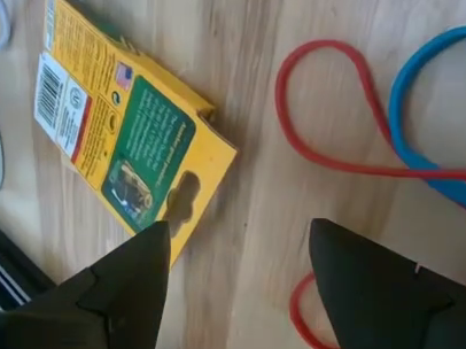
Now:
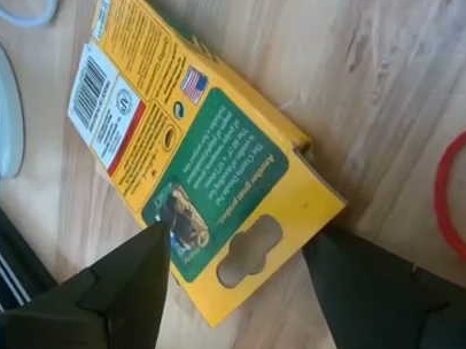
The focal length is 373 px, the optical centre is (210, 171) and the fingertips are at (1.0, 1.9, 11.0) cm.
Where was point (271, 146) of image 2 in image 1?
[182, 115]
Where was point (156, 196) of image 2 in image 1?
[110, 173]
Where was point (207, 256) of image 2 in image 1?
[152, 214]
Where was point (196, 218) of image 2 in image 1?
[141, 185]
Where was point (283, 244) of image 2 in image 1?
[202, 193]
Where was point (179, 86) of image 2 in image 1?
[113, 78]
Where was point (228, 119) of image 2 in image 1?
[151, 99]
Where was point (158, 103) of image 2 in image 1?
[101, 95]
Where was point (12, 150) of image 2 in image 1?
out of view
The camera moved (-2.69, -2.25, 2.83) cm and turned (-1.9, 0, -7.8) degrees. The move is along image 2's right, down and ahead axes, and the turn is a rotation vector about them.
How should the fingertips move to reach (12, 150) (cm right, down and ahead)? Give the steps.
Match in image 1: out of view, so can't triangulate
Depth ≈ 24.4 cm
Right of the camera ≈ -13.1 cm
Down from the camera ≈ -1.3 cm
Offset = (right, down, depth) − fingertips = (-13.1, -1.3, 24.4) − (1.0, 1.9, 11.0) = (-14.1, -3.2, 13.4) cm
If I closed now, would that point be between the fingertips? no
